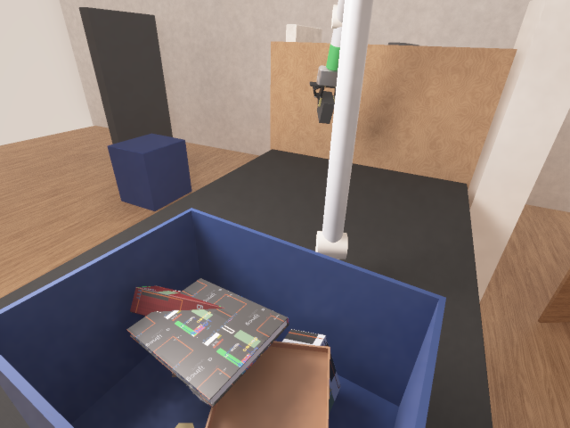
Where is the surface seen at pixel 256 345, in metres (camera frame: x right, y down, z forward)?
(-0.031, 0.142, 0.330)

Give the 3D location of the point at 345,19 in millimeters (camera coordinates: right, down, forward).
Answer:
(93, -301, 472)

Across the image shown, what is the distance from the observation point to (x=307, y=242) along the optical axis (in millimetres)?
833

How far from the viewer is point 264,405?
337 millimetres

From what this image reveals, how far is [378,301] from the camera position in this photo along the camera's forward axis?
394mm

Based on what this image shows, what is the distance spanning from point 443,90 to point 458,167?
0.30m

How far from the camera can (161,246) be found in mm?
478

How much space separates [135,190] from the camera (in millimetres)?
2310

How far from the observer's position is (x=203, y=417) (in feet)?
1.42

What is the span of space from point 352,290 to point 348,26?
395mm

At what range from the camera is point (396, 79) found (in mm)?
1185

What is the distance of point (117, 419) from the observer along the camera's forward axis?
0.43 metres

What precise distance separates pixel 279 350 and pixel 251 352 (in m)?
0.07

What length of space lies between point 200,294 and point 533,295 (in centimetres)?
192.7

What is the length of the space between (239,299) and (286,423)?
150 millimetres

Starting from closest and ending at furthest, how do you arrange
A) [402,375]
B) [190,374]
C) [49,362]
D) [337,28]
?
[190,374], [49,362], [402,375], [337,28]

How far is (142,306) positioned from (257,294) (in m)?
0.18

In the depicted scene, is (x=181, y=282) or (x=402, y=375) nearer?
(x=402, y=375)

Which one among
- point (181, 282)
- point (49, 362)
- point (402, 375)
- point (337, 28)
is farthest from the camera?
point (337, 28)

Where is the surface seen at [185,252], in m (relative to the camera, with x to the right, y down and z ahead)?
(-0.172, 0.067, 0.530)

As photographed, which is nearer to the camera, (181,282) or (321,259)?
(321,259)

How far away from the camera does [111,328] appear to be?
43.7cm

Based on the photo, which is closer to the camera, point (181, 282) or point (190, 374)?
point (190, 374)
